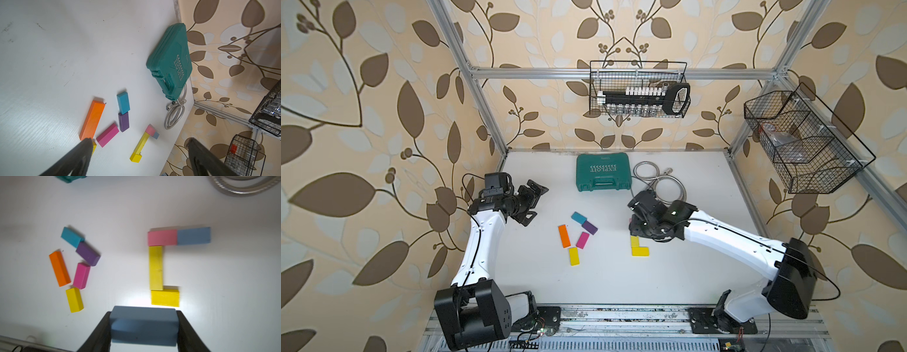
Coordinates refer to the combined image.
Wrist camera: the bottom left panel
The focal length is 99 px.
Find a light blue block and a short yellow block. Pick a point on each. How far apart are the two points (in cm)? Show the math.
Light blue block: pixel (143, 328), depth ≈ 8.2 cm
Short yellow block: pixel (165, 297), depth ≈ 21.1 cm
Gap in the image plane ≈ 5.4 cm
Depth gap = 21.1 − 8.2 = 12.9 cm
Total distance = √(gap in the image plane² + depth gap²) = √(5.4² + 12.9²) = 14.0 cm
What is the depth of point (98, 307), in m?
0.262
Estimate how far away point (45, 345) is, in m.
0.313
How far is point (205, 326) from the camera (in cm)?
20.7
